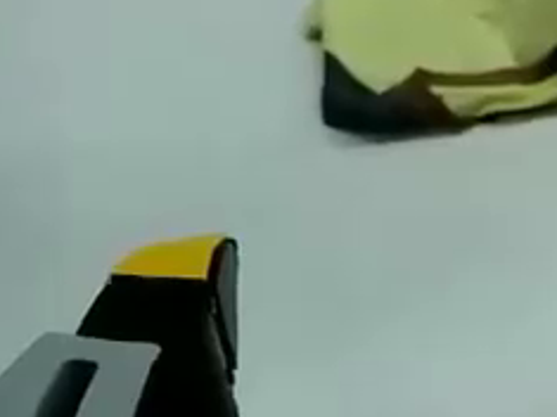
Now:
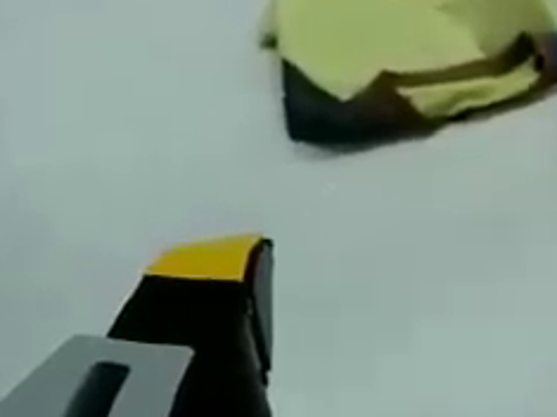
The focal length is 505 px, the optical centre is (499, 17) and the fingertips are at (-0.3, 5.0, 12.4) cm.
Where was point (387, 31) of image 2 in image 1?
[426, 33]
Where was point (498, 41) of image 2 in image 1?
[533, 52]
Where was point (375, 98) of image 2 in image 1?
[409, 94]
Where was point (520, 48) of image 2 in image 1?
[553, 60]
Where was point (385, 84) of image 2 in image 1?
[419, 81]
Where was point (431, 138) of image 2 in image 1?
[461, 136]
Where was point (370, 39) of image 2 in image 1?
[410, 39]
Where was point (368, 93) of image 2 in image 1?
[402, 89]
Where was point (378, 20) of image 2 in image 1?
[418, 21]
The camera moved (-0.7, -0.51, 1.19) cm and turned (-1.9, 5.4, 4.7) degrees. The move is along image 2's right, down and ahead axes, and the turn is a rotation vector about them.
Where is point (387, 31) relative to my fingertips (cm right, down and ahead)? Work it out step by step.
In image 1: (426, 33)
Lens distortion: small
Without the rotation = (426, 33) rotated by (1.9, -5.4, -4.7) degrees = (378, 24)
Disparity in x = 378 - 387 = -9 px, too small to triangulate
Estimated depth: about 36.2 cm
Right of the camera: about -8.2 cm
Down from the camera: about 1.0 cm
From the fingertips = (right, down, depth) - fingertips = (-8.2, 1.0, 36.2) - (-0.3, 5.0, 12.4) = (-7.9, -4.0, 23.8) cm
If I closed now, would that point be between the fingertips? no
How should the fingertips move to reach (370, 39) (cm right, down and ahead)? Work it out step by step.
In image 1: (410, 39)
Lens distortion: small
Without the rotation = (410, 39) rotated by (1.9, -5.4, -4.7) degrees = (362, 32)
Disparity in x = 362 - 370 = -8 px, too small to triangulate
Estimated depth: about 35.1 cm
Right of the camera: about -9.2 cm
Down from the camera: about 1.5 cm
From the fingertips = (right, down, depth) - fingertips = (-9.2, 1.5, 35.1) - (-0.3, 5.0, 12.4) = (-8.9, -3.5, 22.7) cm
If I closed now, would that point be between the fingertips? no
